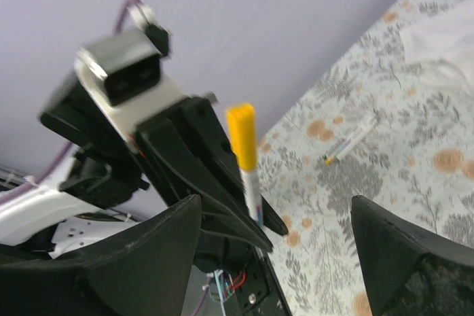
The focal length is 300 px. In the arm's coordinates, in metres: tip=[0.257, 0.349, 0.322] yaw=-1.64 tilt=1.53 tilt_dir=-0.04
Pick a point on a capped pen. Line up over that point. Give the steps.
Capped pen: at (244, 144)
Where the gripper would land: (446, 302)
Gap right in the picture ≈ -0.002 m
Gap up in the picture ≈ 0.022 m
Picture right, in the arm's axes = (cos(yaw), sin(yaw)) = (cos(-1.64), sin(-1.64)) = (-0.069, -0.998)
Picture up, in the arm's axes = (-sin(yaw), cos(yaw)) = (0.998, -0.069)
Move = gap right * picture right + gap up * picture up = -0.002 * (-0.069, -0.998) + 0.022 * (0.998, -0.069) = (0.022, 0.000) m
Goal = tip + move = (0.257, 0.349) + (0.022, 0.000) = (0.279, 0.349) m
Distance to move = sqrt(0.022^2 + 0.000^2) = 0.022 m
Lined up to begin with (within 0.02 m)? 0.022 >= 0.02, so no
